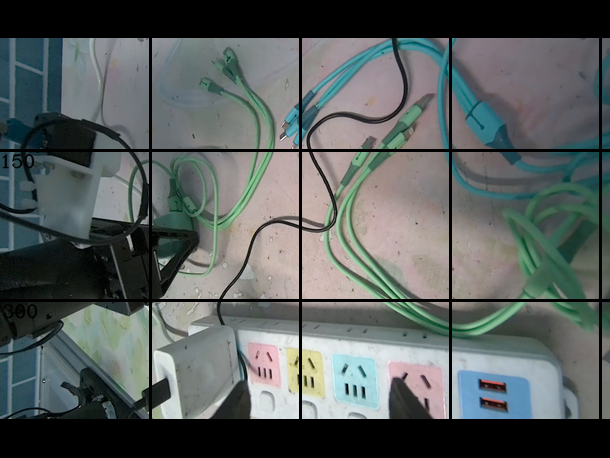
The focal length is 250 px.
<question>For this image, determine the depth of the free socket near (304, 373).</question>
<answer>19.8 cm.</answer>
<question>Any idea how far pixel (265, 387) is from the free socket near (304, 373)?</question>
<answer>4.6 cm.</answer>
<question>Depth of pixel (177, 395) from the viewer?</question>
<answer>18.5 cm.</answer>
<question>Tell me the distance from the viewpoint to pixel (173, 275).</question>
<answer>24.2 cm.</answer>
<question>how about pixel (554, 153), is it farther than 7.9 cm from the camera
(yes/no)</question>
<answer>Yes.</answer>
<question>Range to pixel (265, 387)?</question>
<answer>21.8 cm.</answer>
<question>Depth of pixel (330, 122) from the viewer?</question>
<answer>22.2 cm.</answer>
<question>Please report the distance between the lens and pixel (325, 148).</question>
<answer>22.4 cm.</answer>
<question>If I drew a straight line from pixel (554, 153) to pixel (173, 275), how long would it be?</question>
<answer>29.8 cm.</answer>
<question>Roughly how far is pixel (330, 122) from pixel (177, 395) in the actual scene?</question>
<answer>23.4 cm.</answer>
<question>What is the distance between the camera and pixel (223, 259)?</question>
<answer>28.7 cm.</answer>
